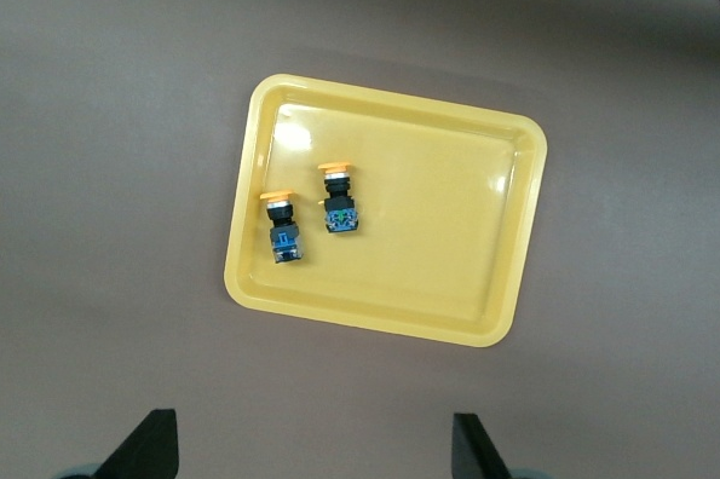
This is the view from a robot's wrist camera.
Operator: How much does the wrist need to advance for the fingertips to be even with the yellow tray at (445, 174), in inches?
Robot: around 15.6 in
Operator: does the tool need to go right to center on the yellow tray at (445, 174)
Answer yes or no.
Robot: yes
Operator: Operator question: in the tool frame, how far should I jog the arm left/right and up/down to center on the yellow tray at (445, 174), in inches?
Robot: right: 5.0 in; up: 4.1 in
